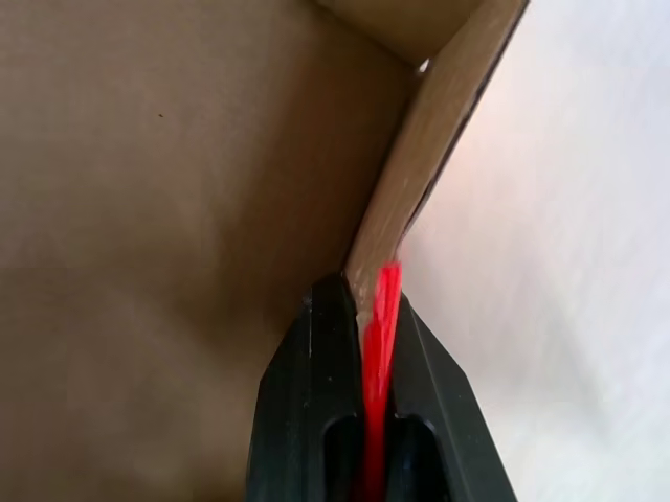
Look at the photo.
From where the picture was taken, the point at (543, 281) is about 115 mm away.
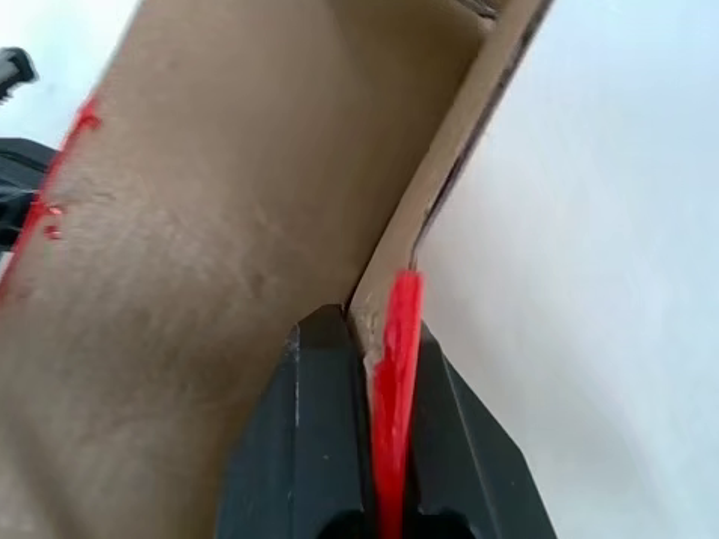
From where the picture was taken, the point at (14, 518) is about 83 mm away.
